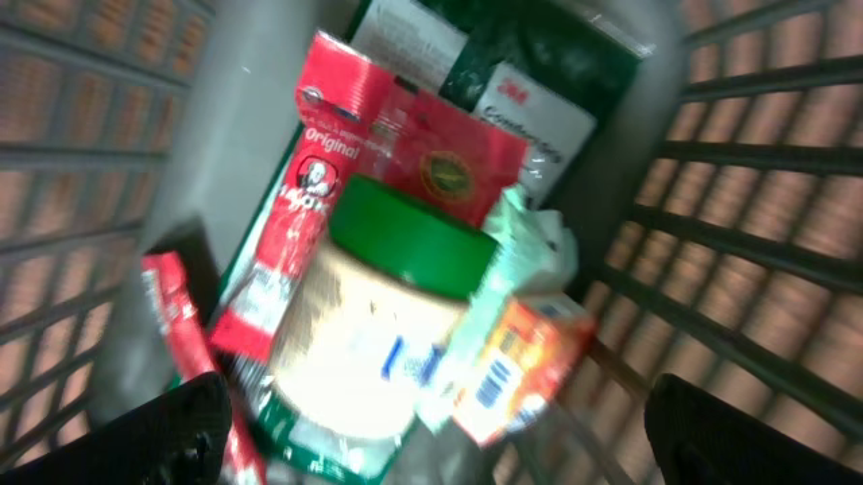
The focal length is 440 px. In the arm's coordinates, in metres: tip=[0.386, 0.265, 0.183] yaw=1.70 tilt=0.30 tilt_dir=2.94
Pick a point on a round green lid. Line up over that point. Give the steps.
Round green lid: at (418, 244)
Going straight down, the gripper lands at: (413, 304)
Offset right in the image ≈ 0.002 m
Offset up in the image ≈ 0.022 m
Image right, in the arm's axes = (cos(yaw), sin(yaw)) = (cos(1.70), sin(1.70)) = (-0.129, 0.992)
Image up, in the arm's axes = (-sin(yaw), cos(yaw)) = (-0.992, -0.129)
Move = offset right × image right + offset up × image up = 0.002 × (-0.129, 0.992) + 0.022 × (-0.992, -0.129) = (-0.022, -0.001) m
Goal = tip + move = (0.386, 0.265) + (-0.022, -0.001) = (0.364, 0.264) m
Distance to move = √((-0.022)² + (-0.001)²) = 0.022 m
Lined up already (within 0.02 m)? 0.022 ≥ 0.02, so no
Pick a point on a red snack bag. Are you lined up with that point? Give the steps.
Red snack bag: at (163, 274)
Going straight down, the gripper lands at: (413, 304)
Offset right in the image ≈ -0.124 m
Offset up in the image ≈ -0.005 m (measured parallel to the ground, though from here the point appears above the landing spot)
Image right, in the arm's axes = (cos(yaw), sin(yaw)) = (cos(1.70), sin(1.70)) = (-0.129, 0.992)
Image up, in the arm's axes = (-sin(yaw), cos(yaw)) = (-0.992, -0.129)
Move = offset right × image right + offset up × image up = -0.124 × (-0.129, 0.992) + (-0.005) × (-0.992, -0.129) = (0.021, -0.122) m
Goal = tip + move = (0.386, 0.265) + (0.021, -0.122) = (0.407, 0.143) m
Distance to move = √(0.021² + (-0.122)²) = 0.124 m
Lined up (within 0.02 m)? 0.124 ≥ 0.02, so no
